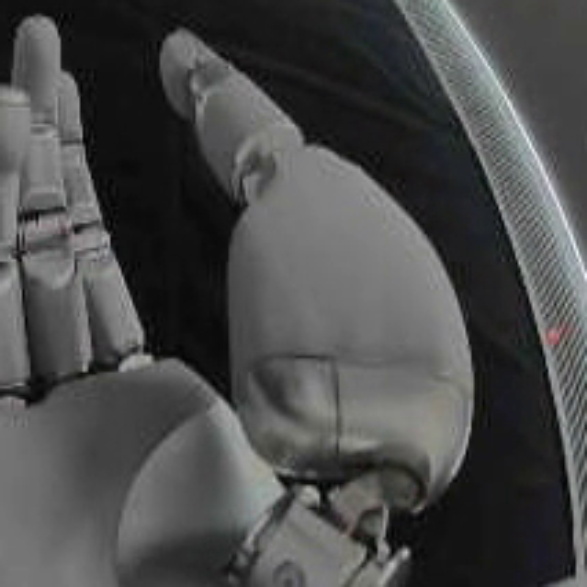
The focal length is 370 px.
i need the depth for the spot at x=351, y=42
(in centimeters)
Roughly 122.5 cm
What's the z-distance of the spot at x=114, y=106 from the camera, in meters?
Roughly 0.690 m
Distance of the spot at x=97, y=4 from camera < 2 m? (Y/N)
Y
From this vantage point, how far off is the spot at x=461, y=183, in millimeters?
Roughly 1272 mm
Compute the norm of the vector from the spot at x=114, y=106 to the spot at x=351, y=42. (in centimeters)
Roughly 89.8 cm
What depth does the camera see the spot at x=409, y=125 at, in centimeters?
Roughly 122.2 cm
